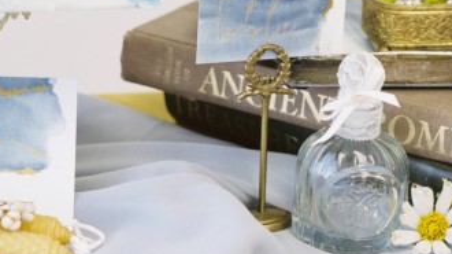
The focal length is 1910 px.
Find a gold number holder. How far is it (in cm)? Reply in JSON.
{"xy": [266, 94], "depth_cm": 112.2}
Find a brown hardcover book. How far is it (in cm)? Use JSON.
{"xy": [441, 117], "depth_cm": 113.7}
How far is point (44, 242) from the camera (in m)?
1.04
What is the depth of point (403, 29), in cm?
117.6
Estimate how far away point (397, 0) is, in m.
1.20
